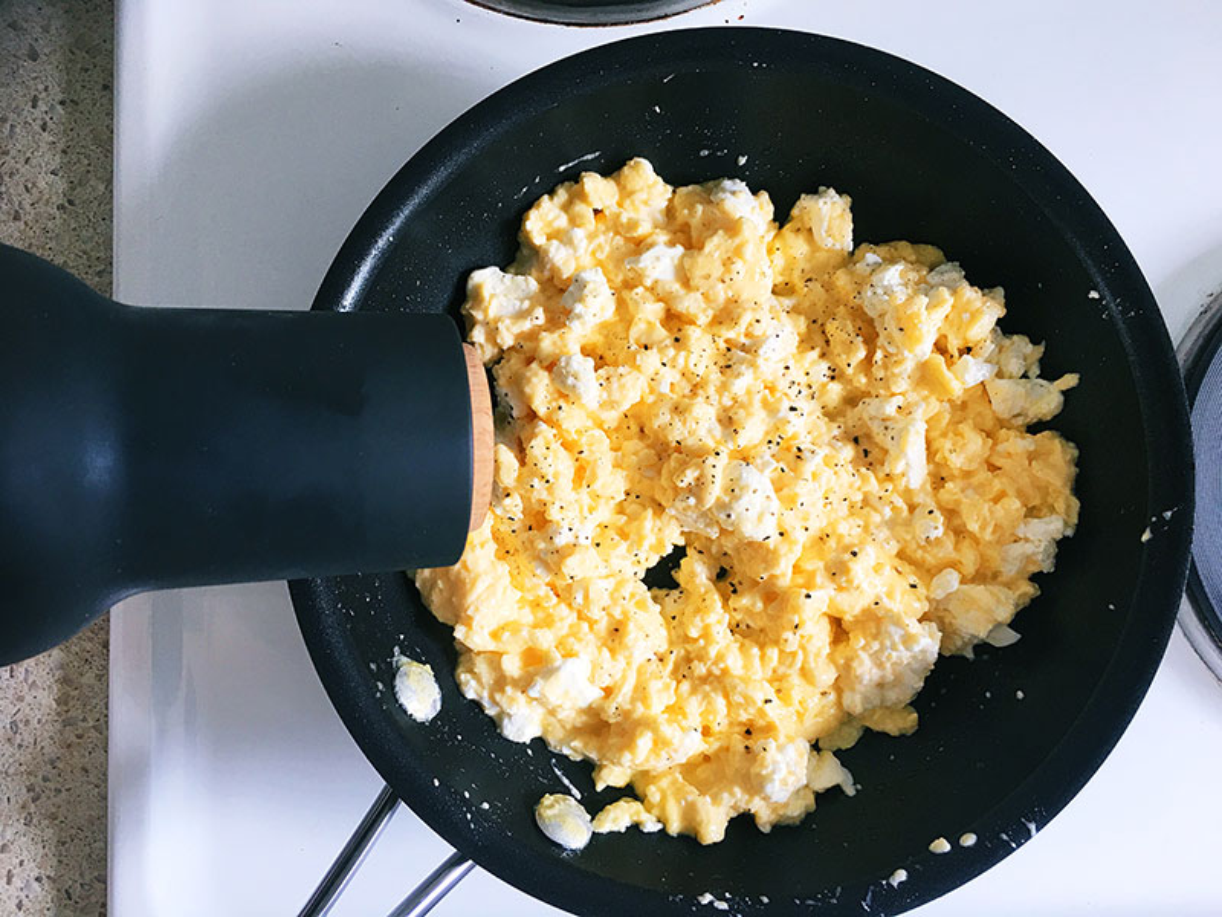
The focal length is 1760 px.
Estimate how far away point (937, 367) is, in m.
0.521
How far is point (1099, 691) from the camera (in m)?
0.491
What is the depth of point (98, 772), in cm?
54.8
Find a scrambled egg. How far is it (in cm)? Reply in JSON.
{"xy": [755, 485], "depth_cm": 51.3}
